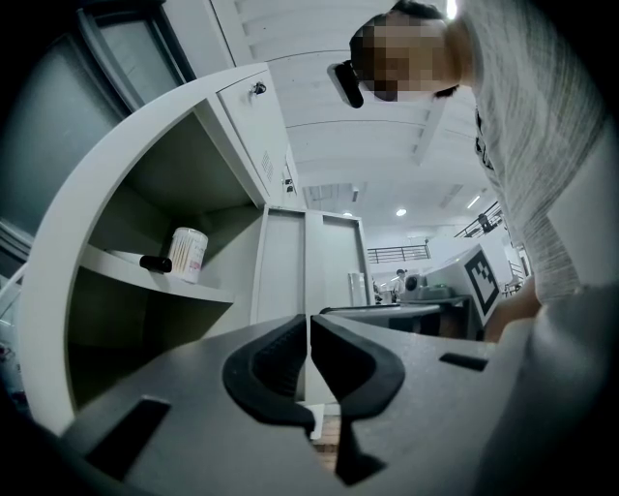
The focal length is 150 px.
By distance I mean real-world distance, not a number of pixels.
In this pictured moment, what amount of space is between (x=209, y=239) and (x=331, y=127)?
5.770ft

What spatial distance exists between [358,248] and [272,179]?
29.7cm

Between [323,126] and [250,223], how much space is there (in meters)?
1.681

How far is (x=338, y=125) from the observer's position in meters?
1.343

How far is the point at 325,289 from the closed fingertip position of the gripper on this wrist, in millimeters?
182

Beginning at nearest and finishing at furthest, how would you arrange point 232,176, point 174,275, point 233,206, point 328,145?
point 174,275
point 232,176
point 233,206
point 328,145

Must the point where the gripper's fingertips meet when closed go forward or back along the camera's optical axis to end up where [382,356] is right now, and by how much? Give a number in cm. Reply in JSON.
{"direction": "back", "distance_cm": 5.9}

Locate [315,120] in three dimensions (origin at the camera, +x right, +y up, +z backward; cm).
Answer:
(7.7, 138.8, -130.1)

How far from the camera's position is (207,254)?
0.332 metres

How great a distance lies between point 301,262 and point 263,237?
0.096 meters

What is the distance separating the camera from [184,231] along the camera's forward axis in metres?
0.178

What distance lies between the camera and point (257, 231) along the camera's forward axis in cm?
33.5

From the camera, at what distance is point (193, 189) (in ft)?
0.972

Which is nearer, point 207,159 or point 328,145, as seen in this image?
point 207,159

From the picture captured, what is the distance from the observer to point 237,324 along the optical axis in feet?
0.826

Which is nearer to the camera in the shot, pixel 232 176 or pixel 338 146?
pixel 232 176

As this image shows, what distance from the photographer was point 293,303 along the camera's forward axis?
27.3cm

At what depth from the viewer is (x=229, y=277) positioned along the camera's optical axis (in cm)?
29.5

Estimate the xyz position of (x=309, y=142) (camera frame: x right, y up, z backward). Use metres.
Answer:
(0.015, 1.274, -1.558)

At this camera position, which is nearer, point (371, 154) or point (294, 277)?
point (294, 277)

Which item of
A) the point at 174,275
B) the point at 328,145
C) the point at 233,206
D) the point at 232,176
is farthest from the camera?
the point at 328,145

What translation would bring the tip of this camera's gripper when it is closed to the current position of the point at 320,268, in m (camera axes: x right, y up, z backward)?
(0.017, 0.008, -0.193)

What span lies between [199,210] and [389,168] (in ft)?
7.156

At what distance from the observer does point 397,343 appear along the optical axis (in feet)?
0.188

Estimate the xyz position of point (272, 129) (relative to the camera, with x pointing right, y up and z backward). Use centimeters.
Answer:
(-11.2, 36.1, -36.8)

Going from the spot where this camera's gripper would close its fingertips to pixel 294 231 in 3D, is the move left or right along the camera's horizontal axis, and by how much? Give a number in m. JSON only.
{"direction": "left", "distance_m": 0.042}

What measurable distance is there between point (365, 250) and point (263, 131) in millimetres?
402
